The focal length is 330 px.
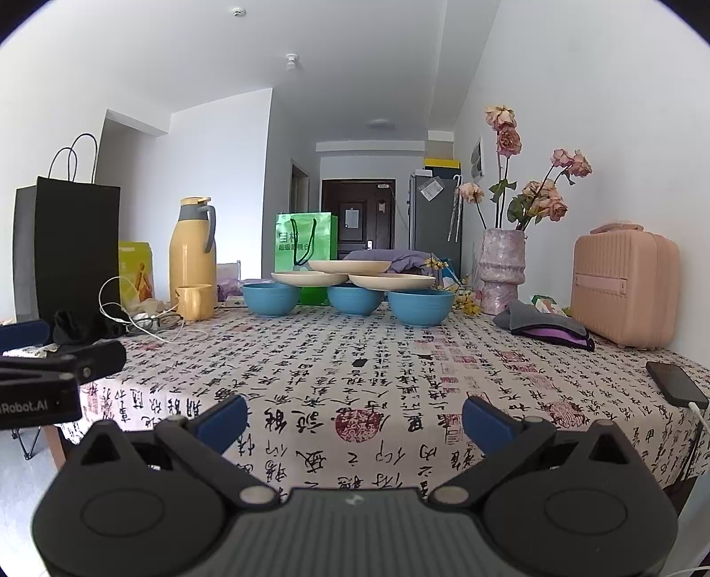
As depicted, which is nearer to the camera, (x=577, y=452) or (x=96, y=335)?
(x=577, y=452)

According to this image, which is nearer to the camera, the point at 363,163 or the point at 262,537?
the point at 262,537

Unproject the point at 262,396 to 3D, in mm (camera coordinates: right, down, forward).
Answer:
(-95, 77, 321)

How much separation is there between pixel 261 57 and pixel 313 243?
8.230ft

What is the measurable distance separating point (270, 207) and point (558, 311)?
307.3cm

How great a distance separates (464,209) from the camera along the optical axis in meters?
3.080

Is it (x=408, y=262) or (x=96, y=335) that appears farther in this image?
(x=408, y=262)

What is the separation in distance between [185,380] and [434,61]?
303.5cm

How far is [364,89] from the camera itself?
281.2 cm

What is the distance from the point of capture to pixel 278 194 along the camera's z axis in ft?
11.001

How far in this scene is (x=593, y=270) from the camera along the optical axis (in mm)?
596

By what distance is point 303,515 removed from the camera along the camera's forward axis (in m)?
0.049

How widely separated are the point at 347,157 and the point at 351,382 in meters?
5.216

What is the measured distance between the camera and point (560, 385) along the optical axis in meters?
0.349

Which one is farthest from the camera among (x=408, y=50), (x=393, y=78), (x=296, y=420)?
(x=393, y=78)

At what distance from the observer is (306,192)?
440.6 cm

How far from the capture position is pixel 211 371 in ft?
1.247

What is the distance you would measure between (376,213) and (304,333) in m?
4.737

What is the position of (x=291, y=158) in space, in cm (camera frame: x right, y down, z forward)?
(-78.3, -195.5, 359.9)

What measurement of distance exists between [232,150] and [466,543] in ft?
11.771

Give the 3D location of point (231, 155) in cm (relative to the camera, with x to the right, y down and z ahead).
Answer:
(-127.3, -168.9, 289.7)

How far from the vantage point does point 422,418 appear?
0.284 meters

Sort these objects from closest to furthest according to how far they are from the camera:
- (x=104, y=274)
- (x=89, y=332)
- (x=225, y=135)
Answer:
(x=89, y=332) → (x=104, y=274) → (x=225, y=135)
